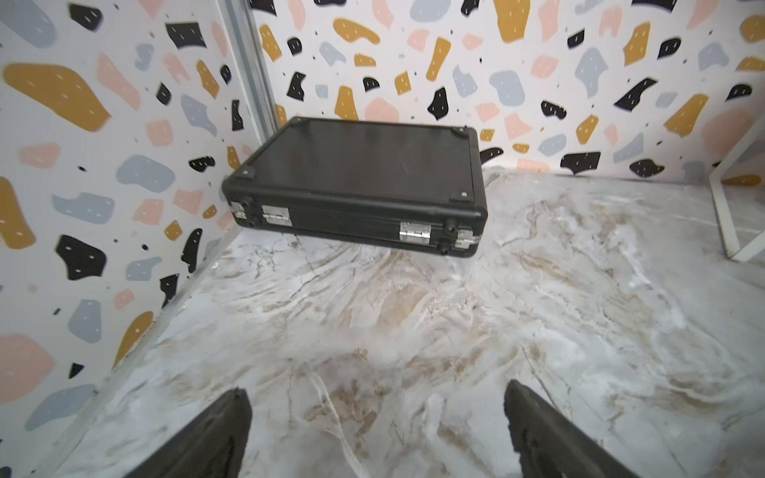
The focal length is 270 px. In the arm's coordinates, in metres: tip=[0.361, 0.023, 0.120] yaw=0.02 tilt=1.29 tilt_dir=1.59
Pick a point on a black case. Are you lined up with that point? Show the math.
Black case: pixel (359, 181)
Going straight down, the gripper lands at: (379, 470)
Error right in the image ≈ -0.019 m
Error up in the image ≈ 0.227 m
Image right, in the arm's axes = (cos(yaw), sin(yaw)) = (cos(0.02), sin(0.02)) = (1.000, 0.020)
Image up, in the arm's axes = (-sin(yaw), cos(yaw)) = (-0.020, 1.000)
Move = error right * image right + error up * image up = -0.019 * (1.000, 0.020) + 0.227 * (-0.020, 1.000) = (-0.024, 0.227) m
New position = tip + move = (0.361, 0.023) + (-0.024, 0.227) = (0.337, 0.250) m
Length of the move = sqrt((-0.024)^2 + 0.227^2) = 0.228 m
Lined up (within 0.02 m)? 0.228 >= 0.02, so no
